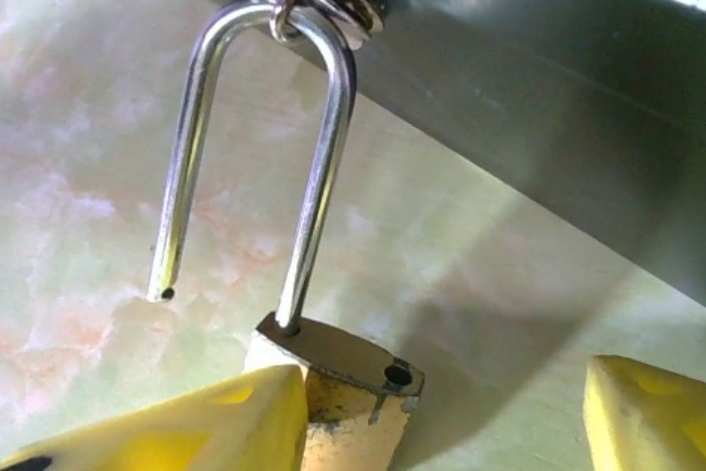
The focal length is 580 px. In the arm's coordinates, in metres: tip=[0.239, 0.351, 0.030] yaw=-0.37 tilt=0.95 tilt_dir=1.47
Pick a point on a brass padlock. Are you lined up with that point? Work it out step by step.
Brass padlock: at (334, 415)
Spot straight below the gripper: (479, 397)
Error right in the image ≈ -0.018 m
Error up in the image ≈ -0.003 m
Image right, in the arm's axes = (cos(yaw), sin(yaw)) = (cos(-0.37), sin(-0.37)) = (0.932, -0.362)
Image up, in the arm's axes = (-sin(yaw), cos(yaw)) = (0.362, 0.932)
Move = error right × image right + error up × image up = -0.018 × (0.932, -0.362) + (-0.003) × (0.362, 0.932) = (-0.018, 0.004) m
New position = tip + move = (0.239, 0.351) + (-0.018, 0.004) = (0.221, 0.355) m
Length of the move = √((-0.018)² + 0.004²) = 0.018 m
Lined up (within 0.02 m)? 0.018 < 0.02, so yes
